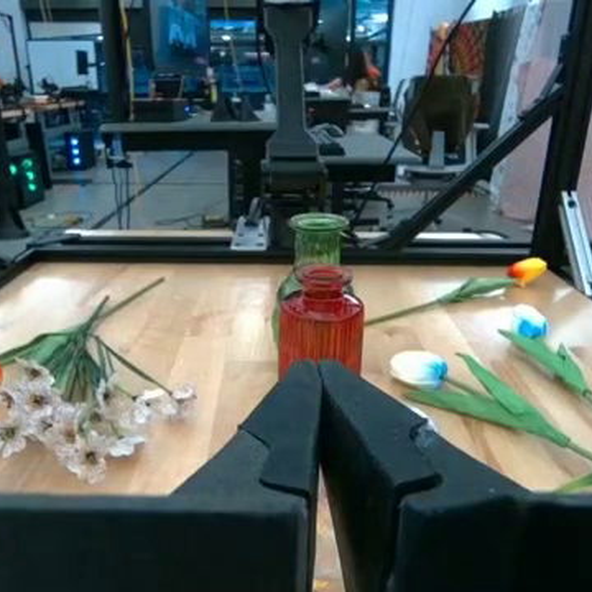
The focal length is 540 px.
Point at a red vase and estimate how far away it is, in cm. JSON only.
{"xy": [323, 313], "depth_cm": 31.6}
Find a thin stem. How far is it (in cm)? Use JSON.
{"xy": [571, 446], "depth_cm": 36.5}
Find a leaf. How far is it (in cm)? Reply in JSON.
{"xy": [499, 388], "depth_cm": 41.2}
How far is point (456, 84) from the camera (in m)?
3.99
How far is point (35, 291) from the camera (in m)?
0.67
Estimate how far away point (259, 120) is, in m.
1.33
